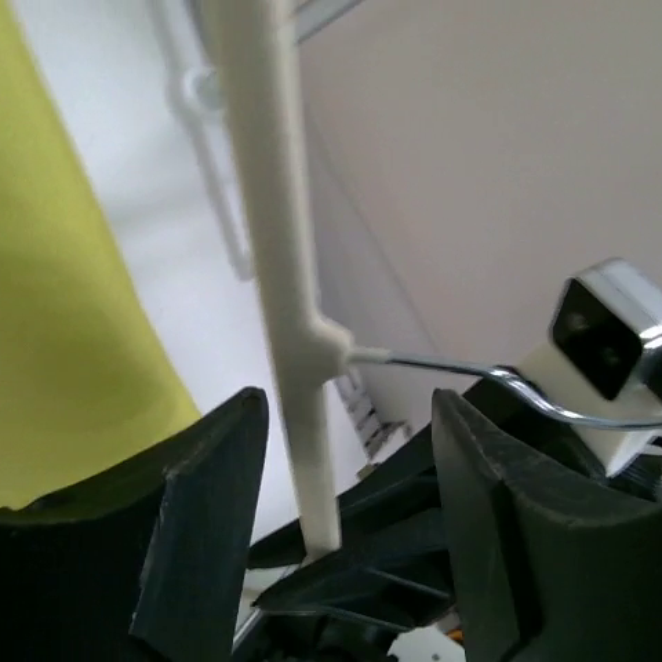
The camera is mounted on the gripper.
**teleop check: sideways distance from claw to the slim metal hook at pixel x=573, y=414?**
Estimate: 8.7 cm right.

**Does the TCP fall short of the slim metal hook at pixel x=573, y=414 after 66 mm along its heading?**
No.

